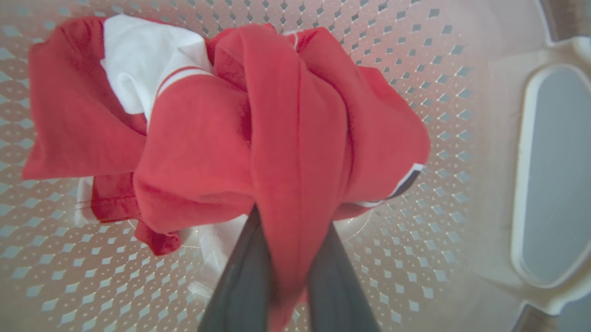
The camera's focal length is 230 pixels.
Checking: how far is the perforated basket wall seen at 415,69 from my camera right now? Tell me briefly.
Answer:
17.4cm.
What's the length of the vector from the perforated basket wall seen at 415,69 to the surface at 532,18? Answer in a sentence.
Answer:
My estimate is 7.7cm.
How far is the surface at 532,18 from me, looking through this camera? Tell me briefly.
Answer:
Roughly 9.9cm.
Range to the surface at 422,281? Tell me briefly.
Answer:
15.3cm.
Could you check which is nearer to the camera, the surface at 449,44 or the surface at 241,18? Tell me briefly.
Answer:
Closer: the surface at 449,44
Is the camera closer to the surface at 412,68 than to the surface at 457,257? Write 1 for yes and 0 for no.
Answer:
0
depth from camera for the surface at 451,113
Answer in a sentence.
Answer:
It's about 15.2cm away.
